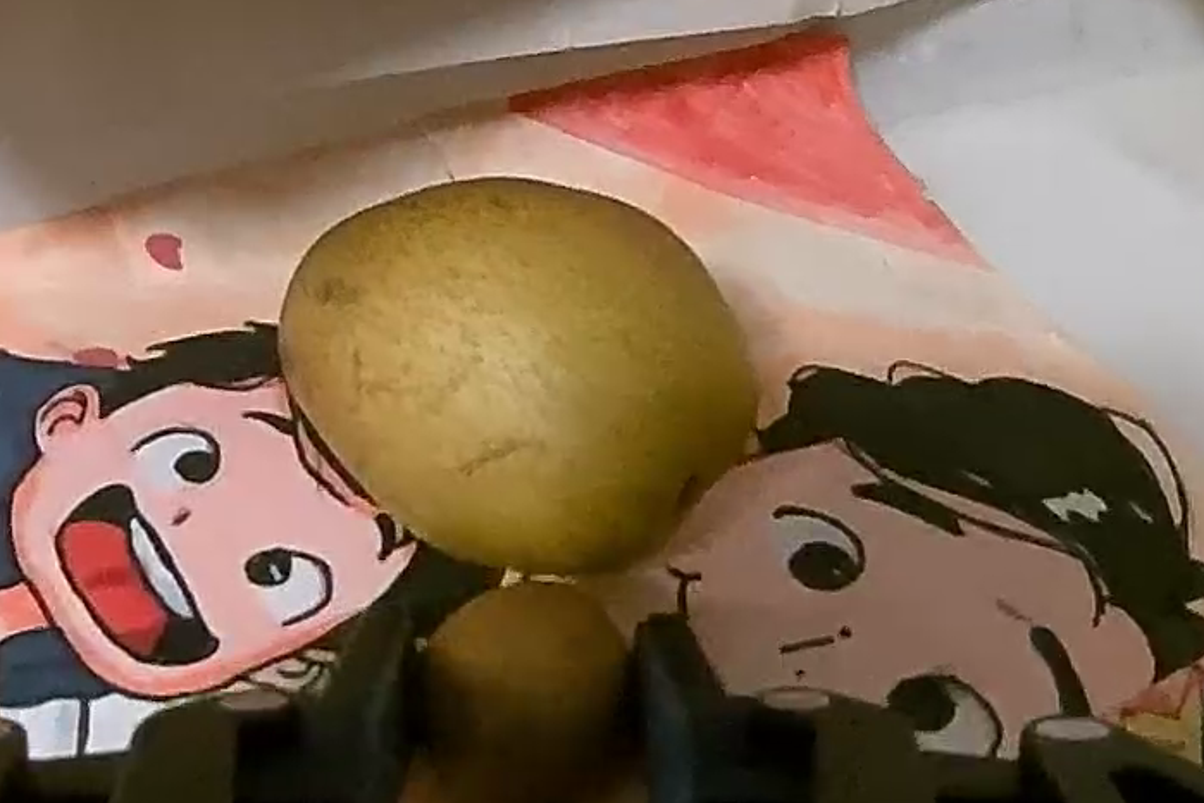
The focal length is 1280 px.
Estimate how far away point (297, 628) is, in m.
0.180
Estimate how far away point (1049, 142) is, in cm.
27.9
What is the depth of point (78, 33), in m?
0.191
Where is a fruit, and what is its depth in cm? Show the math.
Position in the image: (524, 369)
Edges: (367, 210), (675, 518)
Apparent span = √((675 − 367)² + (518 − 210)²) = 436 px
Actual span ≈ 6.0 cm
Distance from the camera = focal length × actual span ÷ apparent span = 1280 × 6.0 ÷ 436 = 17.6 cm
